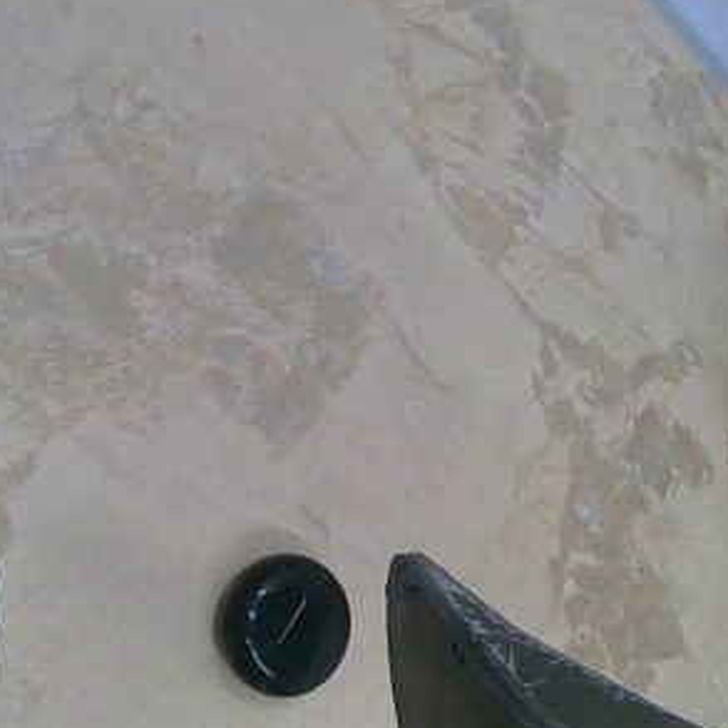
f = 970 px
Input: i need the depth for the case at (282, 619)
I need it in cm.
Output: 32.8 centimetres.
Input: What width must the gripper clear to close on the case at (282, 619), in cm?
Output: 4.7 centimetres.
